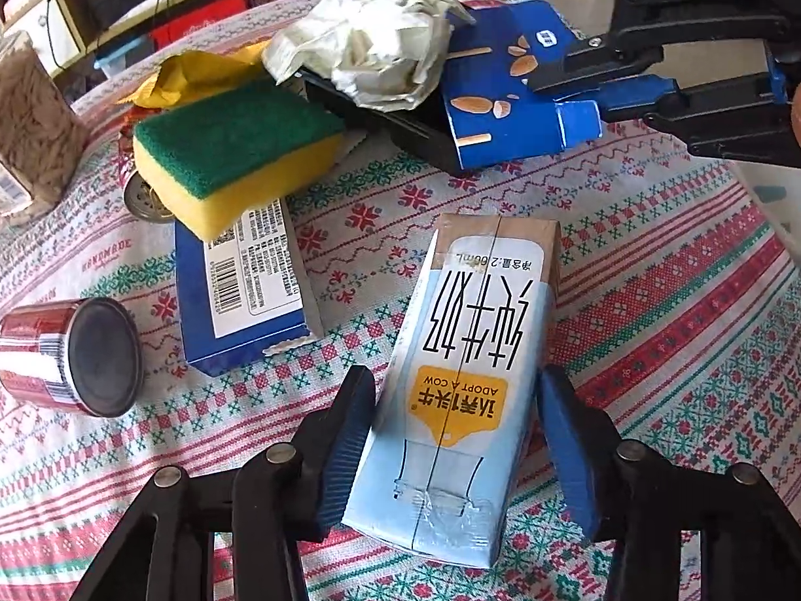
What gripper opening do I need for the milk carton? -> 4 cm
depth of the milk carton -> 12 cm
